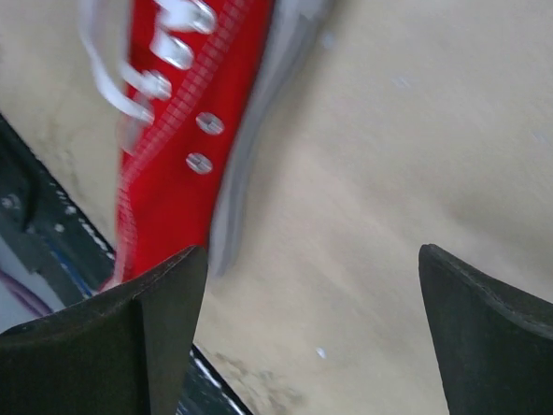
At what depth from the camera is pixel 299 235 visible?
0.211 metres

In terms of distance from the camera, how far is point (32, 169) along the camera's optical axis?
1.171 feet

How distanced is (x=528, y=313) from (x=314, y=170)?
12.6 centimetres

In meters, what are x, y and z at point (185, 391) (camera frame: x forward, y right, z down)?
(0.325, -0.071, 0.145)

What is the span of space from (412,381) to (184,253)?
0.449 feet

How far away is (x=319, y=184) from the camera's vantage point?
0.635 feet

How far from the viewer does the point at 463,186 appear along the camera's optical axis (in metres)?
0.153

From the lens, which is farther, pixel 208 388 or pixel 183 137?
pixel 208 388

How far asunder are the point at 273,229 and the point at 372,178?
0.221 feet

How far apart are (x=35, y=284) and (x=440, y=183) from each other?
41.4 cm

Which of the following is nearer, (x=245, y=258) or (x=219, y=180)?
(x=219, y=180)

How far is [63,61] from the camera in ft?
0.939

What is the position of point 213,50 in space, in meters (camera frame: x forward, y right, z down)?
(0.154, -0.023, -0.059)

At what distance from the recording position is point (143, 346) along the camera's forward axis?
0.097 meters

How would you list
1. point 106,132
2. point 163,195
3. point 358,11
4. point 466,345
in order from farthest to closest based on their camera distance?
point 106,132 > point 163,195 > point 358,11 > point 466,345

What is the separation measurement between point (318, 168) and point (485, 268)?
0.280ft

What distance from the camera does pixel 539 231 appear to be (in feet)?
0.462

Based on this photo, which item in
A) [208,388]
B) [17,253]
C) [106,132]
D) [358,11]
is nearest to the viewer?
[358,11]

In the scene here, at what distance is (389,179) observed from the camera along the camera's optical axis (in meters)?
0.171

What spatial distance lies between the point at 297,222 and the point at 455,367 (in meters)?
0.115

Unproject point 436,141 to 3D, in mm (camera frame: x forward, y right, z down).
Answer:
(154, 63, -26)

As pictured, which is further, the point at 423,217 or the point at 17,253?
the point at 17,253

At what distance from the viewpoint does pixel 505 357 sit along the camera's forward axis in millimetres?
77
